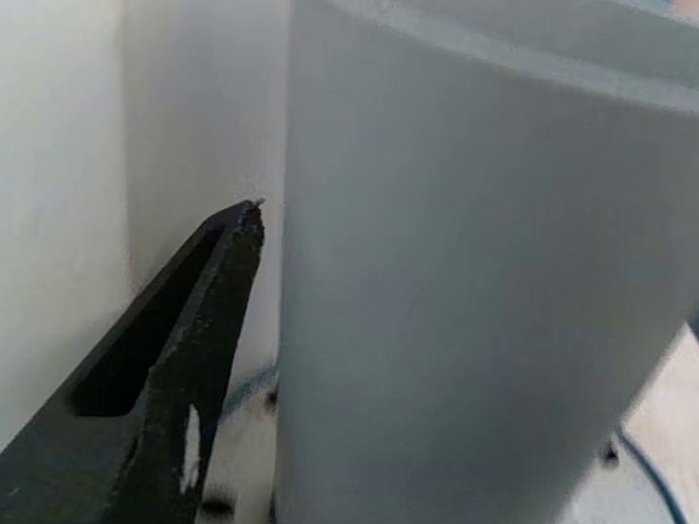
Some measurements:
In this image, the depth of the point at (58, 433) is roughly 81 mm.
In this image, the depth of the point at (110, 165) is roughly 109 mm.
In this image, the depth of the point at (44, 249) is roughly 111 mm.
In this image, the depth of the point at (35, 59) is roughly 95 mm.
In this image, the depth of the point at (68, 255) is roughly 114 mm.
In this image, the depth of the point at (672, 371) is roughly 292 mm.
